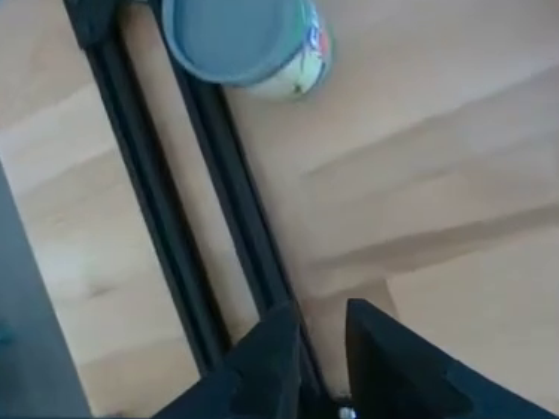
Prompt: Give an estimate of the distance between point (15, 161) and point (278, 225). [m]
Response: Roughly 0.218 m in a straight line.

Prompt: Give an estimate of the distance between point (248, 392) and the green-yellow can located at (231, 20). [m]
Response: Roughly 0.197 m in a straight line.

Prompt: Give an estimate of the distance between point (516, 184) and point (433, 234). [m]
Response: Roughly 0.052 m in a straight line.

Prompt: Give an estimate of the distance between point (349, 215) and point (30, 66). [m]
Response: Roughly 0.259 m in a straight line.

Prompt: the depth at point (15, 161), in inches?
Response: 14.7 in from the camera.

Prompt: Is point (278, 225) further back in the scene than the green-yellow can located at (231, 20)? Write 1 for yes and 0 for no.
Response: 1

